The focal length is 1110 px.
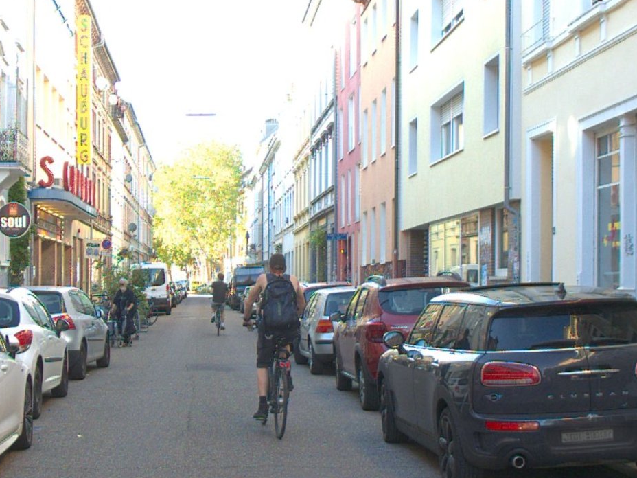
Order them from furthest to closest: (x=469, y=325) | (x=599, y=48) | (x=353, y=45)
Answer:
(x=353, y=45) → (x=599, y=48) → (x=469, y=325)

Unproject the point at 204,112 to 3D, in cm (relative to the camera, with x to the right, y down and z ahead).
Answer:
(-506, -536, 4933)

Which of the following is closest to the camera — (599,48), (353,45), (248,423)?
(248,423)

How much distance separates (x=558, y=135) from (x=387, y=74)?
16215mm

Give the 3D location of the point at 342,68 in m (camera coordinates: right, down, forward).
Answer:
(0.96, -6.82, 47.02)

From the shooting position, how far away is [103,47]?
62076mm

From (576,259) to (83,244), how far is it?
41116 millimetres

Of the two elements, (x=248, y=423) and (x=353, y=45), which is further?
(x=353, y=45)

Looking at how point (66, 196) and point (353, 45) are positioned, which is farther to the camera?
point (353, 45)

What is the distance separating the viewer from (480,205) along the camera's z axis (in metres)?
23.3

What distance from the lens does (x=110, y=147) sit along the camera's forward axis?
71481 mm

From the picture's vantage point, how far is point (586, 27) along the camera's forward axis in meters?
17.6

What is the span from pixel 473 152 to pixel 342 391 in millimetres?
9291

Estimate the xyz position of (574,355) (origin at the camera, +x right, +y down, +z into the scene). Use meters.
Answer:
(1.79, 0.78, 7.91)

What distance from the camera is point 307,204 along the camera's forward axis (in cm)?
6250

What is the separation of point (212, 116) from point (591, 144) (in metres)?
33.2

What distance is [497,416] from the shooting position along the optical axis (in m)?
7.88

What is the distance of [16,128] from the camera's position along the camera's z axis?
1391 inches

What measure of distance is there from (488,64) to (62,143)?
27.5 meters

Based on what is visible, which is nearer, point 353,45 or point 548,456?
point 548,456

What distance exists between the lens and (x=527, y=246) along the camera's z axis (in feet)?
67.4

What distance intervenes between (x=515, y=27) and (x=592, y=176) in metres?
4.29

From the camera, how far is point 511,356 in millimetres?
7982
